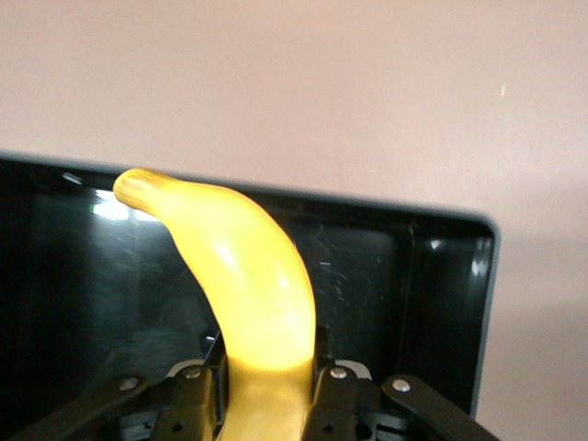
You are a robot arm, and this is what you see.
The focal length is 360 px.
Question: distance point (x=262, y=155) and point (x=481, y=35)
Report lengths in inches.
Answer: 7.8 in

Question: Depth order question: does the banana at pixel (x=248, y=293) come after point (x=35, y=407) going away from the camera? (Use "not visible" if it's out of view.)
Answer: no

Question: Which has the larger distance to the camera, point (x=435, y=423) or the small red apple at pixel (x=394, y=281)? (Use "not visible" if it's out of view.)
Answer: not visible

